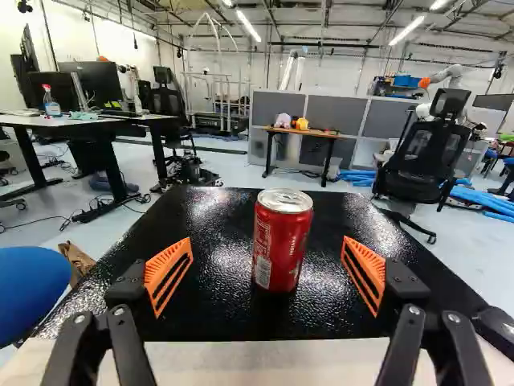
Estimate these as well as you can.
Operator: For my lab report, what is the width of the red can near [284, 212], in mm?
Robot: approximately 53 millimeters
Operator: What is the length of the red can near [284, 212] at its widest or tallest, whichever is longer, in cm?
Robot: approximately 11.7 centimeters
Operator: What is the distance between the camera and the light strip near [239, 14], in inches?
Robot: approximately 204.0 inches
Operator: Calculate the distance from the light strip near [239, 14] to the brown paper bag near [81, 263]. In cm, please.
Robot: approximately 697.1 centimeters
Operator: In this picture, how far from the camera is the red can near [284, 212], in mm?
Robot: approximately 178 millimeters
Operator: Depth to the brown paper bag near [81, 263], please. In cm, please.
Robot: approximately 86.2 centimeters
